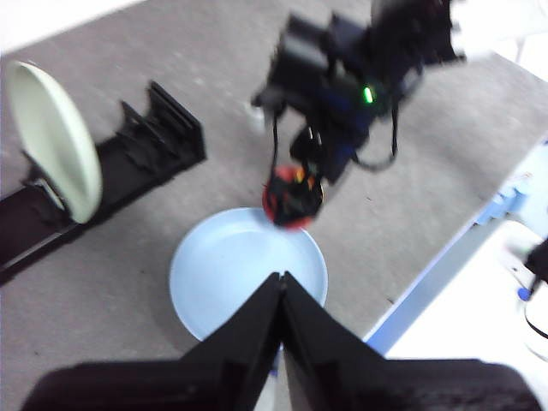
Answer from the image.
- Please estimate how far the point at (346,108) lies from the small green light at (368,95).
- Close to 2.4 cm.
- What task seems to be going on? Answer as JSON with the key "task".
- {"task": "handling plates near a black dish rack"}
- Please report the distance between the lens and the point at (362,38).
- Somewhere near 35.3 cm.
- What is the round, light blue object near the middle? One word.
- Plate
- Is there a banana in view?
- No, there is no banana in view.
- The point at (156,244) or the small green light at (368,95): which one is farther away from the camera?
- The point at (156,244) is deeper.
